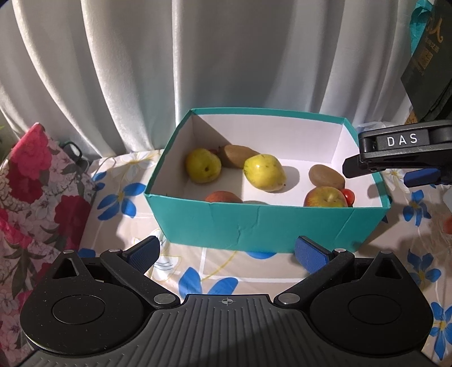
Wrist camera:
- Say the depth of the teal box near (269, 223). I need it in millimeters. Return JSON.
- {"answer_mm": 224}
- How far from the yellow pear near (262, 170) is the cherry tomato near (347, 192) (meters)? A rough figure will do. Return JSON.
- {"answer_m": 0.14}
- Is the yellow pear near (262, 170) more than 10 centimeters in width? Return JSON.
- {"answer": false}
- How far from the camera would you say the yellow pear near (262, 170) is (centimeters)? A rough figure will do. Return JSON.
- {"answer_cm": 32}
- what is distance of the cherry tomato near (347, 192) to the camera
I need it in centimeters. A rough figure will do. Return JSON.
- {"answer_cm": 29}
